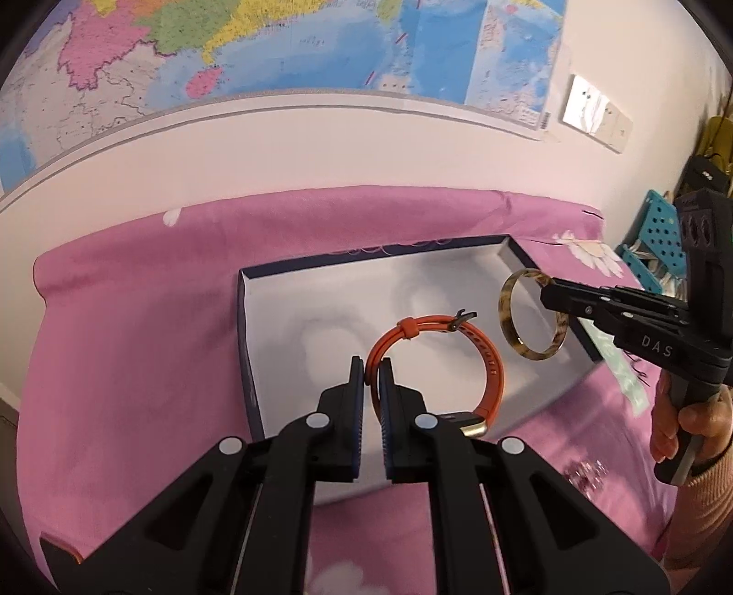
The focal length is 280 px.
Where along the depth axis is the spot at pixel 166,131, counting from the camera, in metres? Estimated at 0.188 m.
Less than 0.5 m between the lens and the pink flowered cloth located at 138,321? yes
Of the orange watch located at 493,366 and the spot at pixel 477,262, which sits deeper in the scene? The spot at pixel 477,262.
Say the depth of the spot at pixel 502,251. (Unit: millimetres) Looks like 318 mm.
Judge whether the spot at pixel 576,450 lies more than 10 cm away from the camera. yes
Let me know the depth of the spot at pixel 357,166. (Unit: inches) The depth is 11.5 in.
